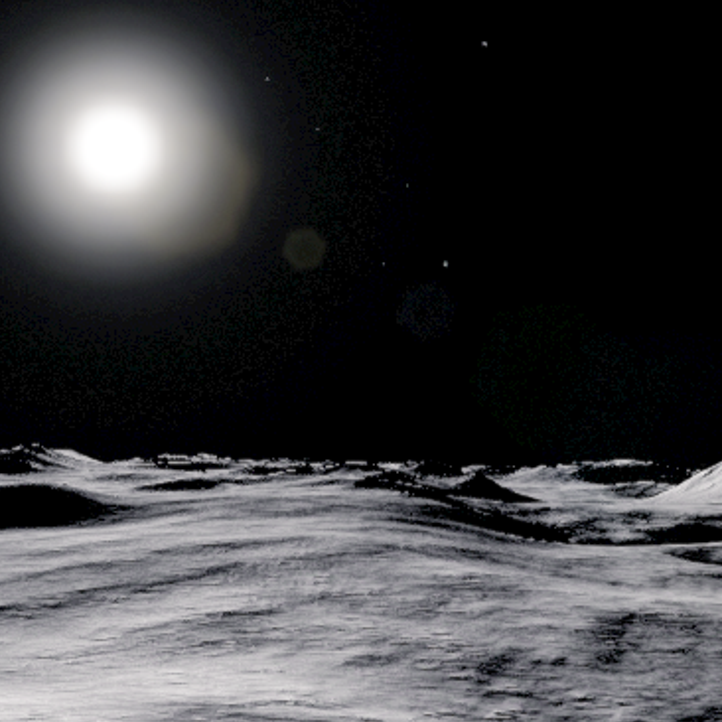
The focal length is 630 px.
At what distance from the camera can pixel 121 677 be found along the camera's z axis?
36.8 meters

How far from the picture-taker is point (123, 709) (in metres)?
28.2

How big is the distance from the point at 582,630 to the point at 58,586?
5227cm

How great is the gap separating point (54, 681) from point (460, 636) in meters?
26.2

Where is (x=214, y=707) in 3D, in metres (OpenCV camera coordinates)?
(-6.32, 14.71, 29.20)

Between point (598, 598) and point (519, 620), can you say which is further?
point (598, 598)

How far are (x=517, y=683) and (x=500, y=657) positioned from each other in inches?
184

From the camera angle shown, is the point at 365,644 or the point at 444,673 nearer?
the point at 444,673

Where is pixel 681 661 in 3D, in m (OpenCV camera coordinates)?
(20.57, 19.19, 43.67)

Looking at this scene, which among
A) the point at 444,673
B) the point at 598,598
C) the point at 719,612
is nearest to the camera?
the point at 444,673

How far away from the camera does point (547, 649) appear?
45.2 metres

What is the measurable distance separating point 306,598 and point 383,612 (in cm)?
904

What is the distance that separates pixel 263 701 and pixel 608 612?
35.3m

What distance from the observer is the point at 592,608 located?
56.7 m

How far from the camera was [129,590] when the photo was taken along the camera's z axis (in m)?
67.1

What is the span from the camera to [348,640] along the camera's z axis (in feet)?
153

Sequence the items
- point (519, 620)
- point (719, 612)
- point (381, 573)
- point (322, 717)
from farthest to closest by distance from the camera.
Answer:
point (381, 573), point (719, 612), point (519, 620), point (322, 717)

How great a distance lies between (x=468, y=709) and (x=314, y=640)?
15479mm

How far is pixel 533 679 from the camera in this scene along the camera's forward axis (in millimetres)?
39343

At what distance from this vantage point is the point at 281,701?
3122 centimetres

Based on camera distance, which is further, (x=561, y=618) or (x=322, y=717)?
(x=561, y=618)

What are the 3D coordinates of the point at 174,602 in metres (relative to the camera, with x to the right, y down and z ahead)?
(-17.22, 22.08, 61.45)

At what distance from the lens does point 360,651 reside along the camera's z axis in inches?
1704
